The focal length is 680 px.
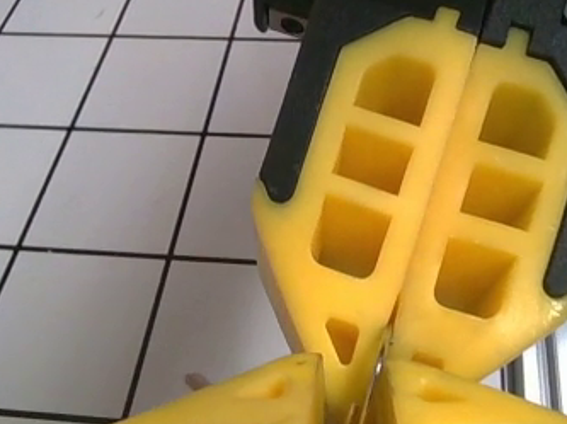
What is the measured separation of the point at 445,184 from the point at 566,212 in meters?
0.019

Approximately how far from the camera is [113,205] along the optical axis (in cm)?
45.6

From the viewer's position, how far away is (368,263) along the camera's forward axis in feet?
0.360

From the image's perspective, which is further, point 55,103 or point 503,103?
point 55,103

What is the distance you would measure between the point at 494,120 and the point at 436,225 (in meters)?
0.021

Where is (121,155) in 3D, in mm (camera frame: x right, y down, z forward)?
(-112, -40, 479)

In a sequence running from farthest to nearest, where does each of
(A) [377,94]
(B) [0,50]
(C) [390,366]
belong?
(B) [0,50] → (A) [377,94] → (C) [390,366]

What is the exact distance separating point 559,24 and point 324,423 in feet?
0.224

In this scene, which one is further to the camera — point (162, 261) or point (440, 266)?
point (162, 261)

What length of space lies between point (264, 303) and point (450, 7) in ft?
1.031

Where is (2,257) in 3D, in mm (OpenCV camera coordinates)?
(-176, 28, 443)

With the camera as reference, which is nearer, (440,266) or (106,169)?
(440,266)

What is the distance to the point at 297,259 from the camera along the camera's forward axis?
101 mm

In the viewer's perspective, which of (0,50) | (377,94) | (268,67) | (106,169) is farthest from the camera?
(0,50)

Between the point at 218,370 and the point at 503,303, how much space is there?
30.3 cm

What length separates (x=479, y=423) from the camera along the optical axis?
0.238 ft

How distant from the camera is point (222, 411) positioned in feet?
0.253

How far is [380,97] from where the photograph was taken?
10.8 centimetres

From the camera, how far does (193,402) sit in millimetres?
80

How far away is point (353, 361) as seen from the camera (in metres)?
0.098

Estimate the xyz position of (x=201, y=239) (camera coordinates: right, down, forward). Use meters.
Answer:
(-0.051, 0.016, 0.434)

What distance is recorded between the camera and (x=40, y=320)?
41.5cm
